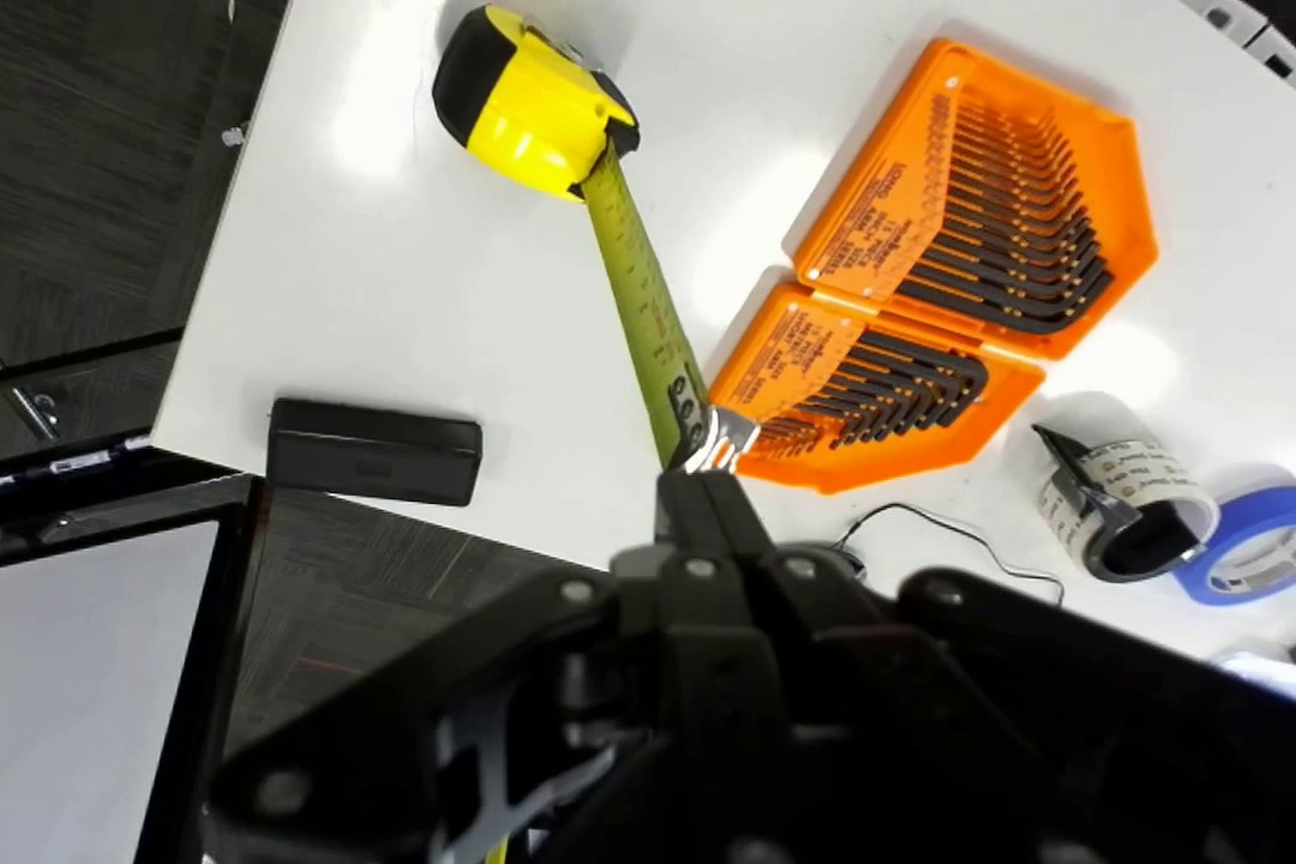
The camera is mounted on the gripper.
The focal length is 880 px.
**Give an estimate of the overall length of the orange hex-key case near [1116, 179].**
Around 26.8 cm.

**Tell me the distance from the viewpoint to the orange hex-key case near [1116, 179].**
Around 45.4 cm.

